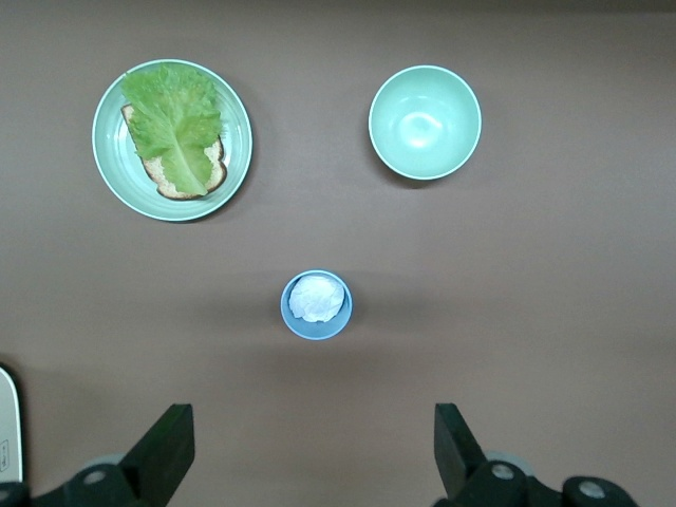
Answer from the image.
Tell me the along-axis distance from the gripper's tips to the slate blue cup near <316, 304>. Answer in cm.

34.2

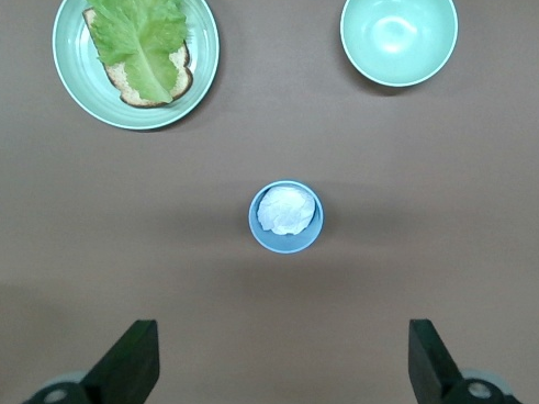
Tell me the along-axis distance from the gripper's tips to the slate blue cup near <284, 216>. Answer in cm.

34.1

